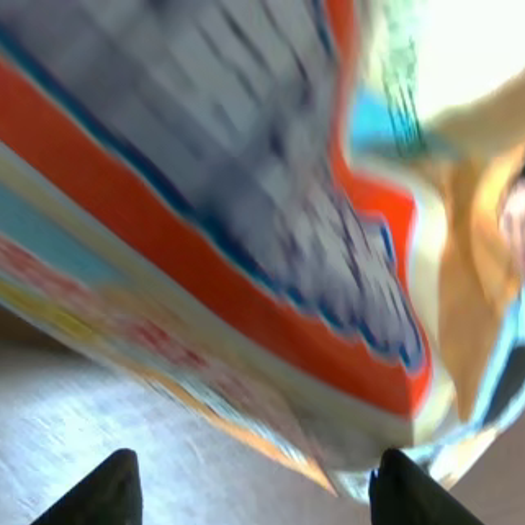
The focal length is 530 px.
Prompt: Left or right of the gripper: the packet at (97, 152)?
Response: left

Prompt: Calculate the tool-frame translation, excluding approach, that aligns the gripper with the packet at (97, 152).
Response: left 0.027 m; up 0.053 m

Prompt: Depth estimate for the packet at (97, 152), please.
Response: 0.094 m

